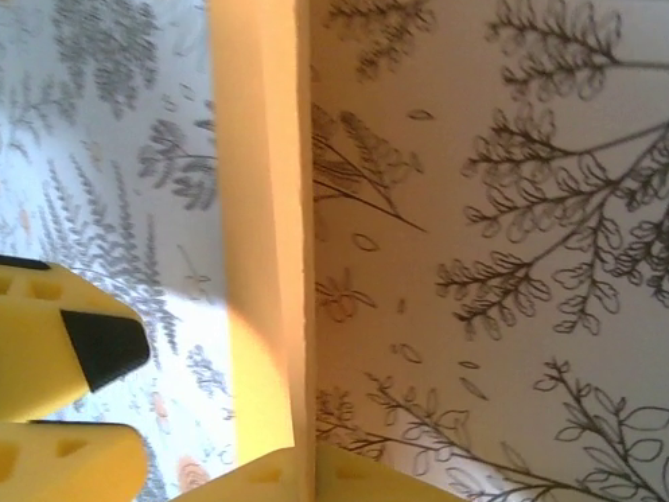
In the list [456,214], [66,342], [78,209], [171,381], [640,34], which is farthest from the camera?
[78,209]

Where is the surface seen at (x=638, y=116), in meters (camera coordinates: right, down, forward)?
(0.038, -0.017, 0.069)

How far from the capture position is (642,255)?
7.2 cm

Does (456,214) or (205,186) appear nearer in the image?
(456,214)

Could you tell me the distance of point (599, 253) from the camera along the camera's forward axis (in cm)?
7.6

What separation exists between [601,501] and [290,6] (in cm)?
10.2

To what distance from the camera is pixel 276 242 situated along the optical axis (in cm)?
11.8

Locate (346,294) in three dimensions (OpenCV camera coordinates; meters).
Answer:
(0.002, 0.009, 0.113)

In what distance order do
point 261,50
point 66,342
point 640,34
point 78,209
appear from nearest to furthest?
point 640,34
point 261,50
point 66,342
point 78,209

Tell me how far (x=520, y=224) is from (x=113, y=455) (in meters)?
0.087

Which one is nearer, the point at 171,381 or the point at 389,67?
the point at 389,67

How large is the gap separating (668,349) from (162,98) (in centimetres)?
13.6

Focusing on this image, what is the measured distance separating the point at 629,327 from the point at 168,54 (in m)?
0.128

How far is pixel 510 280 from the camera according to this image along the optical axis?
0.282 ft

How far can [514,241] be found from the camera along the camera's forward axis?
84 mm

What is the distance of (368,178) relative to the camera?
0.336 ft

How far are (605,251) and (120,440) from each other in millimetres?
94

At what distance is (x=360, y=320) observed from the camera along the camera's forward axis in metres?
0.112

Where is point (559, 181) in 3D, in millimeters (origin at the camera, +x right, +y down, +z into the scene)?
(32, -10, 77)

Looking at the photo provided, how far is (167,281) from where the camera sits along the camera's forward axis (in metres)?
0.173

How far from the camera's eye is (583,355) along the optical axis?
0.262 feet

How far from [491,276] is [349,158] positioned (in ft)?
0.119
